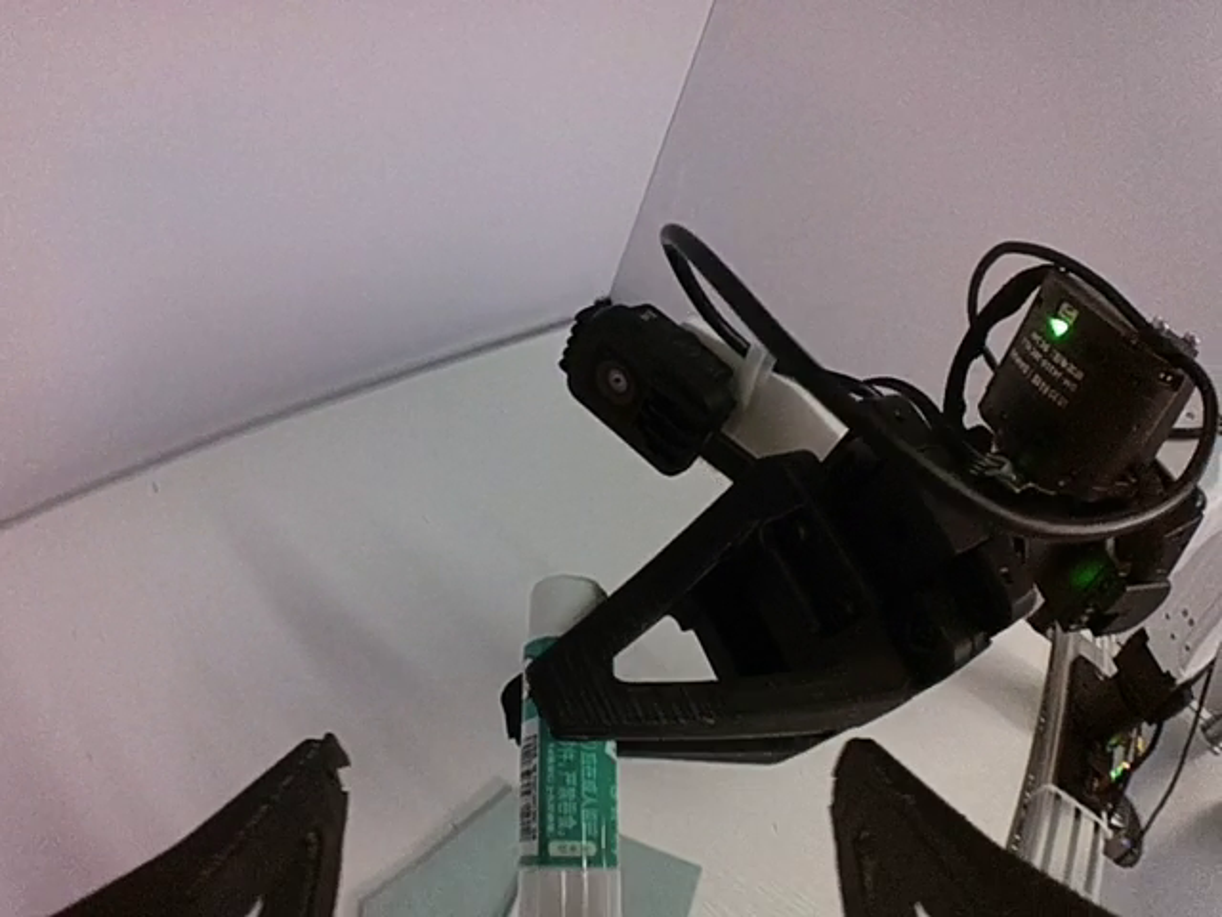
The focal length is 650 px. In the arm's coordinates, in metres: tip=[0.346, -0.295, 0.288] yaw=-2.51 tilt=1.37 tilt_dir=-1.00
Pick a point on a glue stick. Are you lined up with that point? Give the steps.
Glue stick: pixel (569, 793)
Where the gripper would land if lowered straight down: (549, 832)
Offset right in the picture ≈ 0.004 m
Offset up in the picture ≈ 0.008 m
Picture right, in the arm's axes = (cos(yaw), sin(yaw)) = (cos(-2.51), sin(-2.51)) = (-0.807, -0.590)
Picture up, in the arm's axes = (-sin(yaw), cos(yaw)) = (0.590, -0.807)
Move = offset right · picture right + offset up · picture up = 0.004 · (-0.807, -0.590) + 0.008 · (0.590, -0.807) = (0.001, -0.009) m
New position = tip + move = (0.346, -0.295) + (0.001, -0.009) = (0.347, -0.304) m
Length of the move = √(0.001² + (-0.009)²) = 0.009 m
Lined up (within 0.02 m)? 0.009 < 0.02, so yes
